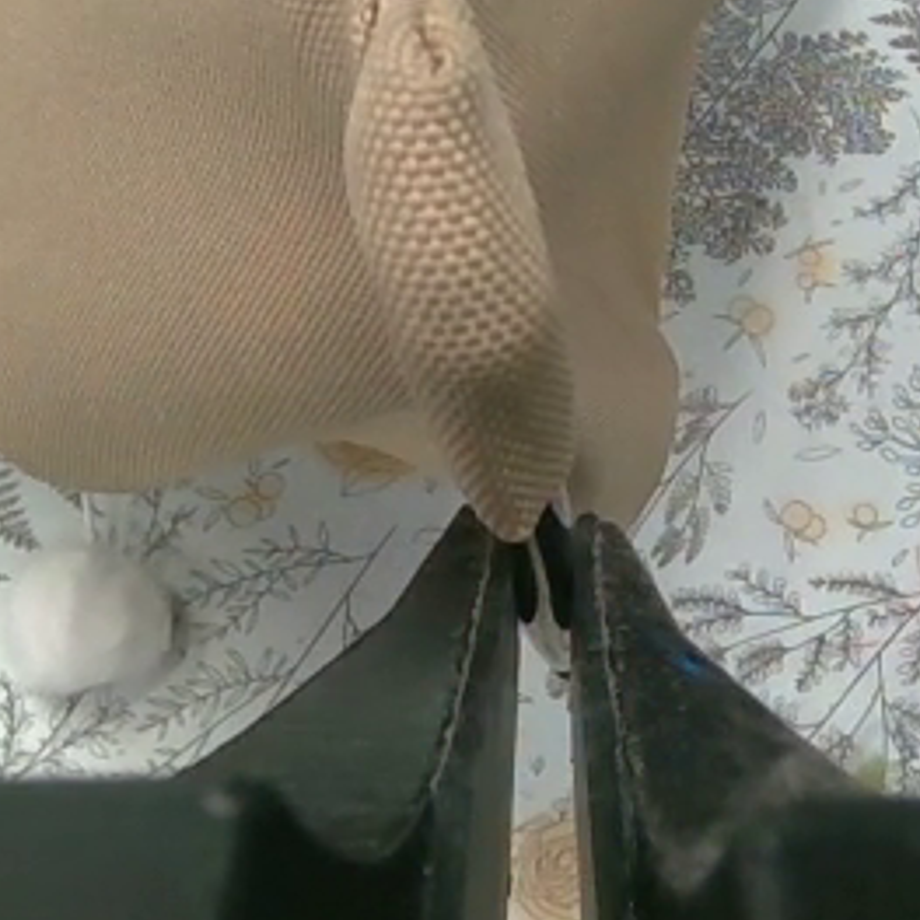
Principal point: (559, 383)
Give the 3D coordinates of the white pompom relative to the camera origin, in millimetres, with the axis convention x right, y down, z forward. [-129, 63, 372]
